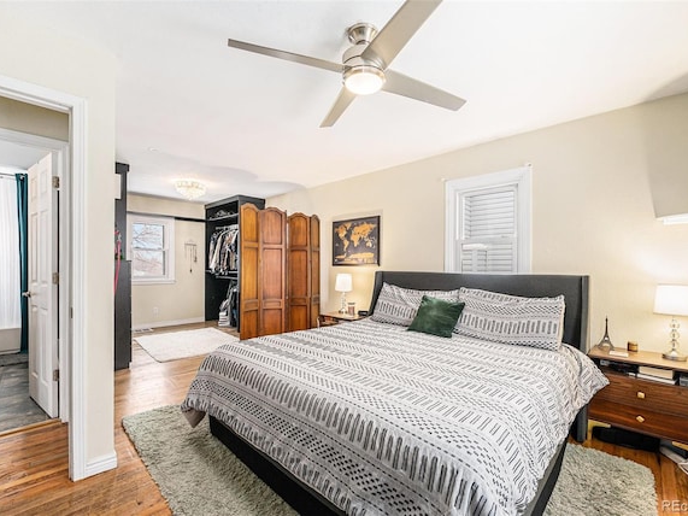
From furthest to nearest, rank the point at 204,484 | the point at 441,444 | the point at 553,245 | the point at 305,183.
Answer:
the point at 305,183 > the point at 553,245 > the point at 204,484 > the point at 441,444

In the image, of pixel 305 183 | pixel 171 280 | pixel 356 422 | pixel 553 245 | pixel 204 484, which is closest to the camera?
pixel 356 422

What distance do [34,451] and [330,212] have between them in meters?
3.98

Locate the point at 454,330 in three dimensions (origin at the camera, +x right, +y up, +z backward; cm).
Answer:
(94, -62, -286)

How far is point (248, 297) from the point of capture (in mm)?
4746

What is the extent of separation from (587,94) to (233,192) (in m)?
5.19

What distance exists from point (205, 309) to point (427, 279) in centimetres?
522

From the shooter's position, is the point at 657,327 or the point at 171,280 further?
the point at 171,280

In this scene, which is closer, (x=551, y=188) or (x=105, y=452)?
(x=105, y=452)

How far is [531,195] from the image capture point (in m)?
3.13

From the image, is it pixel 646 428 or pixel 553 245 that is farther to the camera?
pixel 553 245

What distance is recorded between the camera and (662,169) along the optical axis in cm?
246

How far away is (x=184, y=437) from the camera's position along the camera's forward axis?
248 centimetres

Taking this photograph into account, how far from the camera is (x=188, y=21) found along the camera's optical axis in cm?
178

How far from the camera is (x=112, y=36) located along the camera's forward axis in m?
1.93

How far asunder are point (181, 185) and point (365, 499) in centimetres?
459

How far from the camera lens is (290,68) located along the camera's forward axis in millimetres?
2187

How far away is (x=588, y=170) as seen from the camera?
2.81 m

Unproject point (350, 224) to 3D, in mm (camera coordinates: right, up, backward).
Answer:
(93, 470, -4847)

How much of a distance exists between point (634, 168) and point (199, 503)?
3.67 metres

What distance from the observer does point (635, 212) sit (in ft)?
8.42

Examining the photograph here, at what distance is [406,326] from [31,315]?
3.47 m

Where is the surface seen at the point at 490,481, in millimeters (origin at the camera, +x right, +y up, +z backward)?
(481, -729, -1099)
